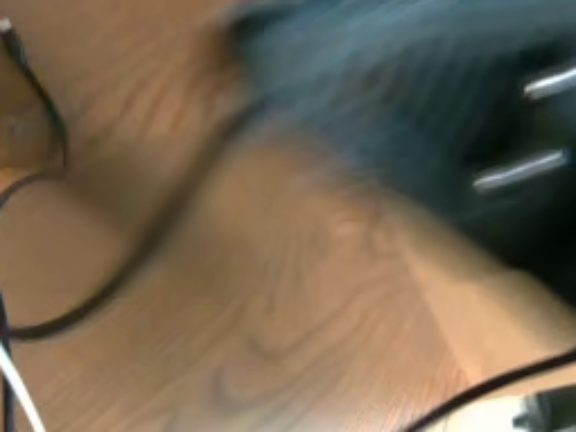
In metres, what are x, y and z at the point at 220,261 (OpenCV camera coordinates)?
(-0.058, 0.037, 0.613)

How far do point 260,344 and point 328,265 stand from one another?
0.612 feet

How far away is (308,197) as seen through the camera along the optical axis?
31.75 inches

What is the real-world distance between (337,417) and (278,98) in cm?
57.7

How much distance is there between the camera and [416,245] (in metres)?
0.975

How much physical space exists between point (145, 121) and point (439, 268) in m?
0.499

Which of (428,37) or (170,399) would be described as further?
(170,399)

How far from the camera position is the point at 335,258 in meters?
0.803

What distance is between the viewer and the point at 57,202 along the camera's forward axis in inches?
18.56

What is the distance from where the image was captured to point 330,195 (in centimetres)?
86.2

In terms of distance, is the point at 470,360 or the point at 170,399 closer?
the point at 170,399

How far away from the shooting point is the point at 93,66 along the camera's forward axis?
0.566m

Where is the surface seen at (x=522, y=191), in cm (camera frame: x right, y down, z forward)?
(4.6, -0.5, 16.5)

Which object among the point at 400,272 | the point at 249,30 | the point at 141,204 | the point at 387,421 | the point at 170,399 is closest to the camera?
the point at 249,30

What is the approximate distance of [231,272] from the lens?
624 mm

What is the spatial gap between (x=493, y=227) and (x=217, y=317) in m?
0.433

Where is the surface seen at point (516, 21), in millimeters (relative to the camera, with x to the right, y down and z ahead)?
(39, -35, 146)

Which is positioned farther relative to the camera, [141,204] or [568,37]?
[141,204]

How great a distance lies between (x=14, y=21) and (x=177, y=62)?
19.7 cm

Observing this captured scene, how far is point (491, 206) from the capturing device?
0.166 metres

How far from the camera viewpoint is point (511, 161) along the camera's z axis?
0.528ft

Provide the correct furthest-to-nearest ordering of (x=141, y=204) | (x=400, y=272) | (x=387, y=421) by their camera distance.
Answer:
(x=400, y=272) > (x=387, y=421) > (x=141, y=204)

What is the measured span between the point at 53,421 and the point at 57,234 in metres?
0.124
